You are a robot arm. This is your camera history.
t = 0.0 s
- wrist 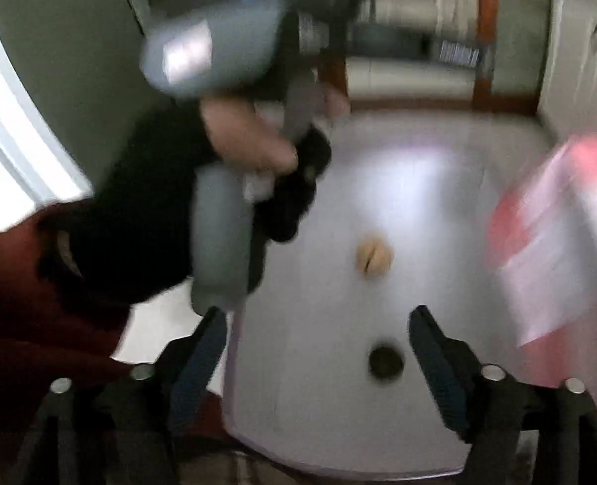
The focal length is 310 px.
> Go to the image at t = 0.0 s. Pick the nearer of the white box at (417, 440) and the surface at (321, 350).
the white box at (417, 440)
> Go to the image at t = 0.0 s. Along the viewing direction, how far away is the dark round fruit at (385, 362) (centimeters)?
29.9 cm
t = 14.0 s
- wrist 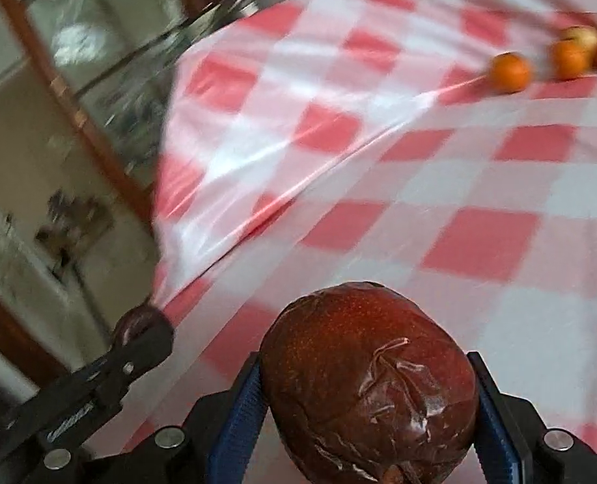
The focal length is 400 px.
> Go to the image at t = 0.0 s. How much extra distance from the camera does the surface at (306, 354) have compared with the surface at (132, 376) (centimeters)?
25.1 cm
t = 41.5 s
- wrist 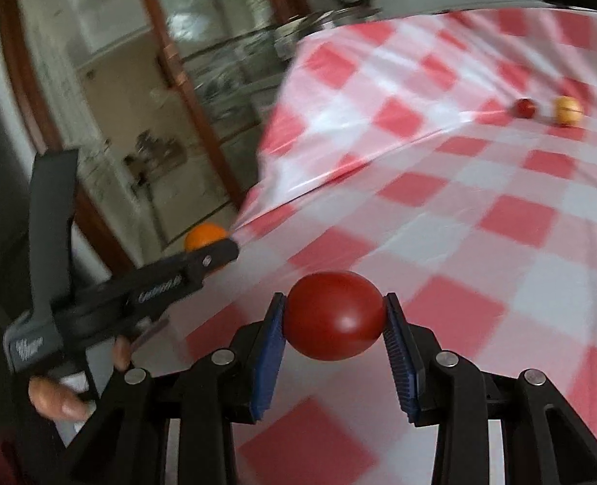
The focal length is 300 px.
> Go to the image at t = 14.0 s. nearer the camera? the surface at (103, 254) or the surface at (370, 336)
the surface at (370, 336)
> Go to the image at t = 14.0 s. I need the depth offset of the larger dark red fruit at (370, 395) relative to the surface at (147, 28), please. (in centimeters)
-135.1 cm
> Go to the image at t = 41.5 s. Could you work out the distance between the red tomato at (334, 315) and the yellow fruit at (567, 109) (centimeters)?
41.1 cm
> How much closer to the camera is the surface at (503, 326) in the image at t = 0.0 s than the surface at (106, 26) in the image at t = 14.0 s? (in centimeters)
106.6 cm
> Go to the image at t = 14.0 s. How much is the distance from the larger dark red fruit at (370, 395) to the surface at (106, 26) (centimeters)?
176.1 cm
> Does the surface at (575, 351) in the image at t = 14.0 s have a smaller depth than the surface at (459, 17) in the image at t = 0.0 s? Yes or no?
yes
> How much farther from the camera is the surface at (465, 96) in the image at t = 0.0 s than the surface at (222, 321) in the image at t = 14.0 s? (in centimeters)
94.4 cm
